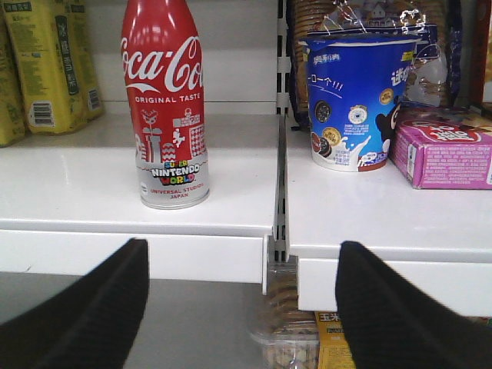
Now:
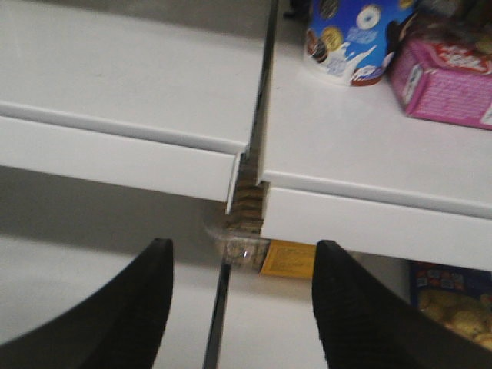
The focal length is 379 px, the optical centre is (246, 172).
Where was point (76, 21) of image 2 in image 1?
[119, 156]
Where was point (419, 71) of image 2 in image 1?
[414, 148]
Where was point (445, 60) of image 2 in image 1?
[435, 137]
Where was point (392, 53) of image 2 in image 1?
[388, 139]
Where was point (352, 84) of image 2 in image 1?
[360, 169]
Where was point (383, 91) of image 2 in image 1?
[390, 171]
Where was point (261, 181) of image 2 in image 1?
[290, 255]
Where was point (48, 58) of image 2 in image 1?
[99, 185]
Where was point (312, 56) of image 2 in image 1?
[319, 152]
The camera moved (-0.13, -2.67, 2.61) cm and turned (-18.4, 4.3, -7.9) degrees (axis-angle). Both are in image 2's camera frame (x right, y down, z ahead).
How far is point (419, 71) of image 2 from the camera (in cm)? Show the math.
Match in image 1: (414, 148)
Lens distortion: small
Without the rotation = (414, 148) rotated by (18.4, -4.3, 7.9) degrees = (401, 45)
Parallax in y = 45 - 71 = -26 px
Pixels from centre = 45 - 172 = -127 px
Depth = (focal length * move down - pixels from centre * move ahead) / parallax = (379 * (-2.67) - (-127) * 2.61) / (-26) = (-1011.93 - (-331.47)) / (-26) = -680.46 / (-26) = 26.2 cm
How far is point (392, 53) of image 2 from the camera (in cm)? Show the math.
Match in image 1: (388, 139)
Lens distortion: small
Without the rotation = (388, 139) rotated by (18.4, -4.3, 7.9) degrees = (377, 31)
Parallax in y = 31 - 53 = -22 px
Pixels from centre = 31 - 172 = -141 px
Depth = (focal length * move down - pixels from centre * move ahead) / parallax = (379 * (-2.67) - (-141) * 2.61) / (-22) = (-1011.93 - (-368.01)) / (-22) = -643.92 / (-22) = 29.3 cm
